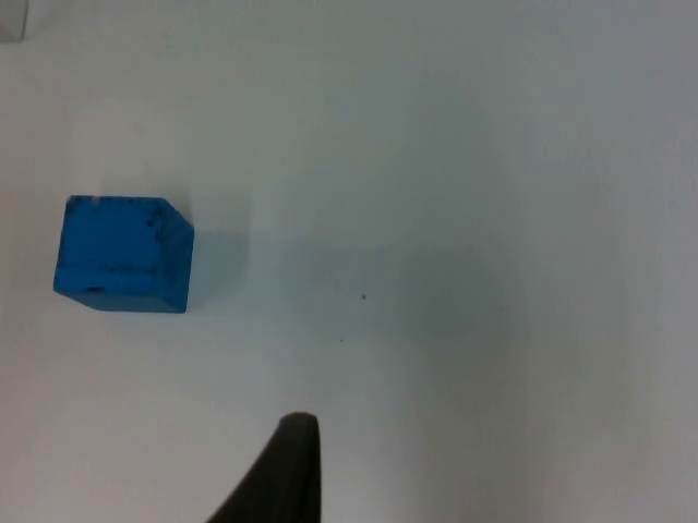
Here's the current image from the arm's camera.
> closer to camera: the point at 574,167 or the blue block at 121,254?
blue block at 121,254
